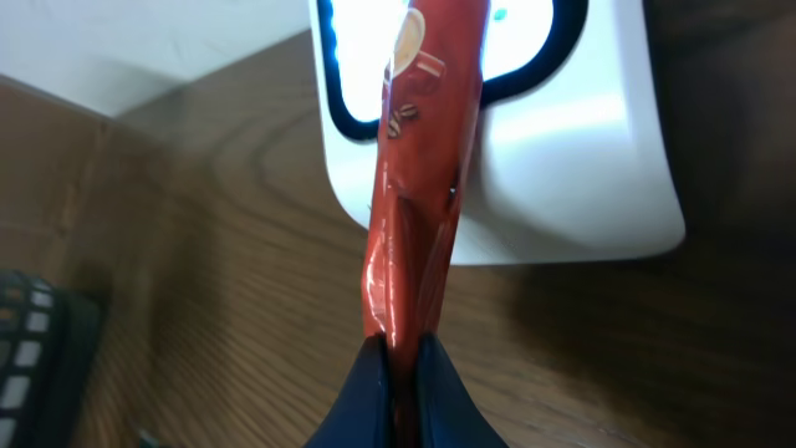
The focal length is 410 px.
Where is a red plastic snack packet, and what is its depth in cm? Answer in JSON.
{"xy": [432, 80], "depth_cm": 8.8}
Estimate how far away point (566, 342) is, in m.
0.125
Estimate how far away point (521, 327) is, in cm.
13.5
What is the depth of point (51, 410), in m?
0.383
